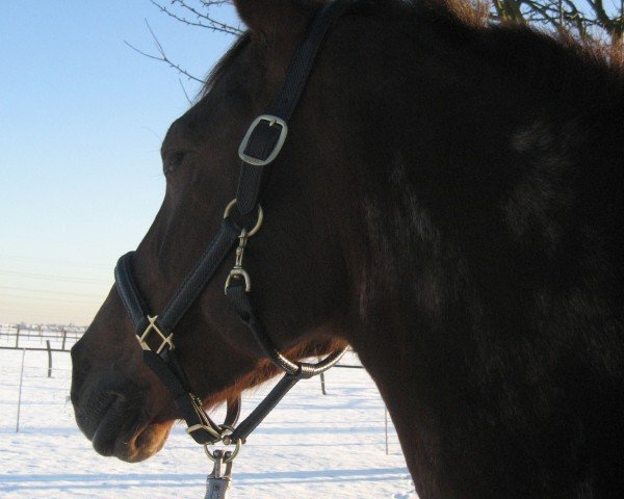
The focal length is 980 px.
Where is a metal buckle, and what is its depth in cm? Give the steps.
Location: (276, 147)
Endpoints: (247, 162), (280, 117)
Span in pixels = √((280 - 247)² + (162 - 117)²) = 56 px
Real span ≈ 6.0 cm
Depth = focal length × real span / span in pixels = 980 × 6.0 / 56 = 105.0 cm
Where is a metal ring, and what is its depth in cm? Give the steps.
Location: (257, 221)
Endpoints: (226, 206), (261, 225)
Span in pixels = √((261 - 226)² + (225 - 206)²) = 40 px
Real span ≈ 4.4 cm
Depth = focal length × real span / span in pixels = 980 × 4.4 / 40 = 107.8 cm
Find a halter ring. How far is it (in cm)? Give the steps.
Location: (233, 452)
Endpoints: (210, 460), (241, 439)
Span in pixels = √((241 - 210)² + (460 - 439)²) = 37 px
Real span ≈ 4.7 cm
Depth = focal length × real span / span in pixels = 980 × 4.7 / 37 = 124.5 cm
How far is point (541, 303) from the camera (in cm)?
94.2
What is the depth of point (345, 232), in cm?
104.9
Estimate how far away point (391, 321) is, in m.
1.030
